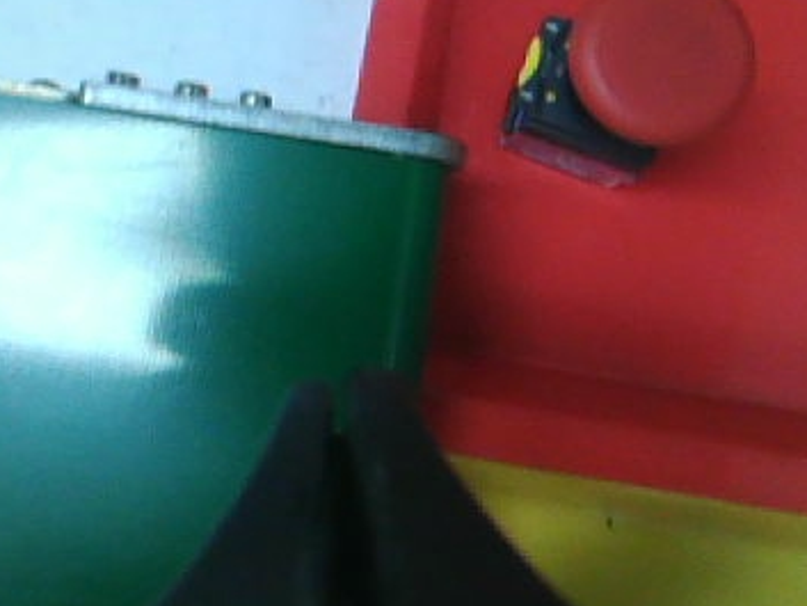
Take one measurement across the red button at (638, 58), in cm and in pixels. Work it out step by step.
Physical size ≈ 3.7 cm
Endpoints: (570, 58), (753, 58)
Size in the image = 753 − 570 = 183 px
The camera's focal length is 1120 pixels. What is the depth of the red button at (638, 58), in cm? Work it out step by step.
Distance = focal length × physical size ÷ size in the image = 1120 × 3.7 ÷ 183 = 22.6 cm
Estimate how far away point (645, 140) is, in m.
0.228
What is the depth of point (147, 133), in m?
0.226
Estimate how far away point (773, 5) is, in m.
0.310
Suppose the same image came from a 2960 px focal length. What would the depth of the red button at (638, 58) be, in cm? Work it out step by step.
Distance = focal length × physical size ÷ size in the image = 2960 × 3.7 ÷ 183 = 59.8 cm
